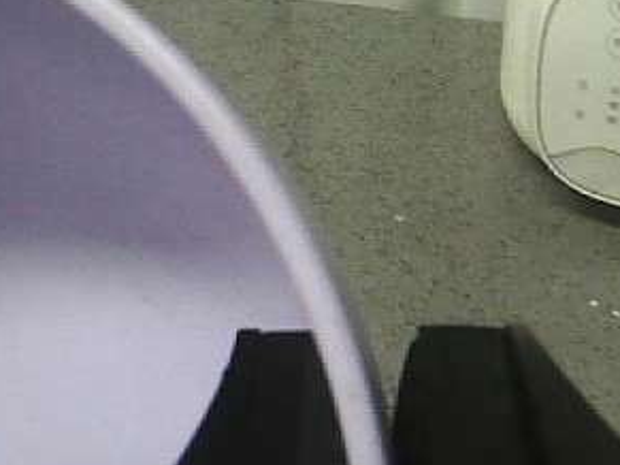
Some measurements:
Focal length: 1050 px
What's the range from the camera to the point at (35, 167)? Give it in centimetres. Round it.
It's 15 centimetres away.
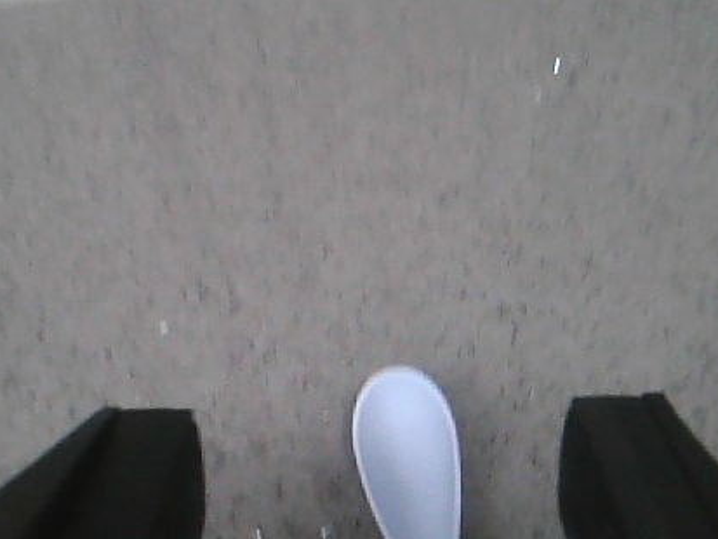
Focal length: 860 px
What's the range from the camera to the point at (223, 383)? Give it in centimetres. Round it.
It's 32 centimetres away.
